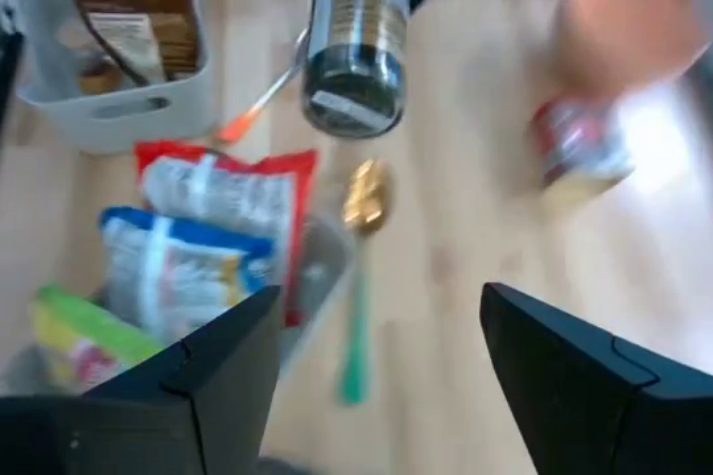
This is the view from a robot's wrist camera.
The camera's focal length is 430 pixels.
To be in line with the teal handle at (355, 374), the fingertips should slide 0.3 inches left.
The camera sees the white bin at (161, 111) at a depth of 13.5 inches.
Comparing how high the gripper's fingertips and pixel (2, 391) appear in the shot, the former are higher.
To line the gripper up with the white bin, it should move 6.4 inches left and 1.1 inches up.
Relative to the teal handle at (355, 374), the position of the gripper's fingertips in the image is higher.
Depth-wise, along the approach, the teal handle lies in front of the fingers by 7.2 inches.
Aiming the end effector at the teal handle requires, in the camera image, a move down.
